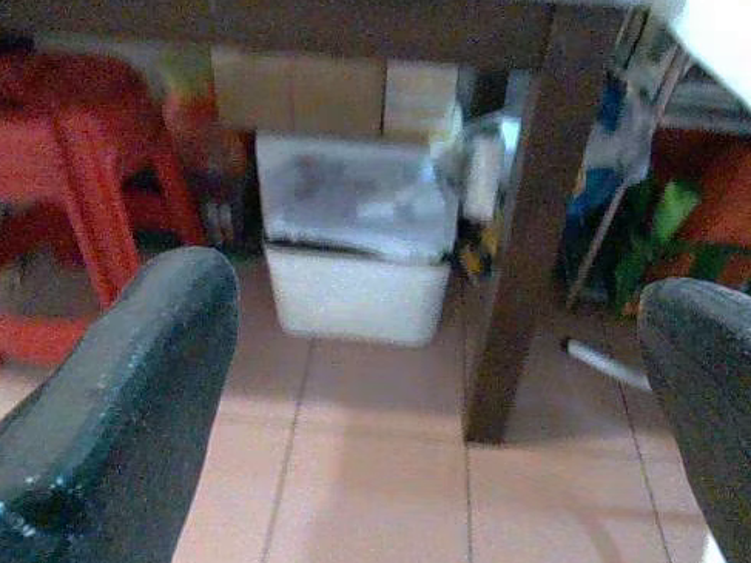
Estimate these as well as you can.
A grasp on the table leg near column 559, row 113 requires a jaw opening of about 0.06 m.
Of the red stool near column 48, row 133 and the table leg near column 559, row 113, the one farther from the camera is the red stool.
